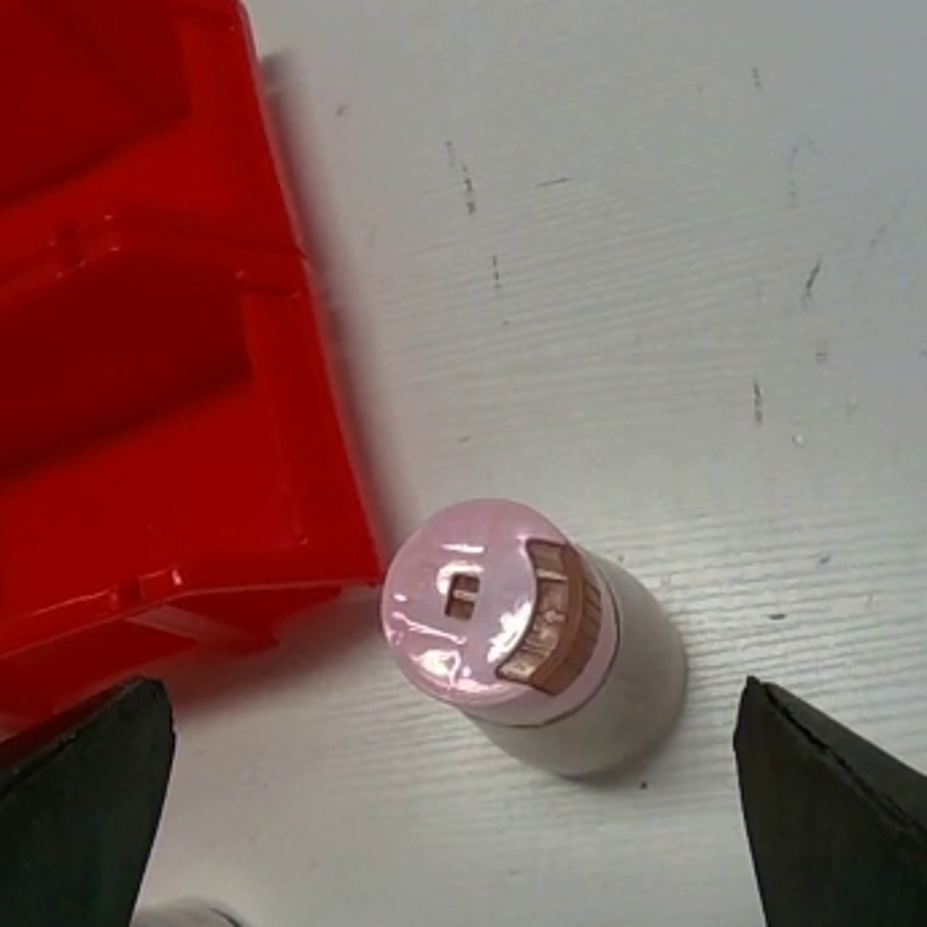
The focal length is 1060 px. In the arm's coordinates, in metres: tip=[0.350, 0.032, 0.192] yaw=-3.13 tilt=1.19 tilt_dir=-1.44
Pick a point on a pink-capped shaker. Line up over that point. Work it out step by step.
Pink-capped shaker: at (510, 623)
Spot straight below the gripper: (652, 802)
Error right in the image ~ -0.012 m
Error up in the image ~ 0.029 m
Image right, in the arm's axes = (cos(yaw), sin(yaw)) = (cos(-3.13), sin(-3.13)) = (-1.000, -0.012)
Image up, in the arm's axes = (-sin(yaw), cos(yaw)) = (0.012, -1.000)
Move = error right * image right + error up * image up = -0.012 * (-1.000, -0.012) + 0.029 * (0.012, -1.000) = (0.012, -0.029) m
Target = tip + move = (0.350, 0.032) + (0.012, -0.029) = (0.362, 0.003) m
Length of the move = sqrt(0.012**2 + (-0.029)**2) = 0.031 m
Lined up before moving (within 0.02 m)? 0.031 >= 0.02, so no
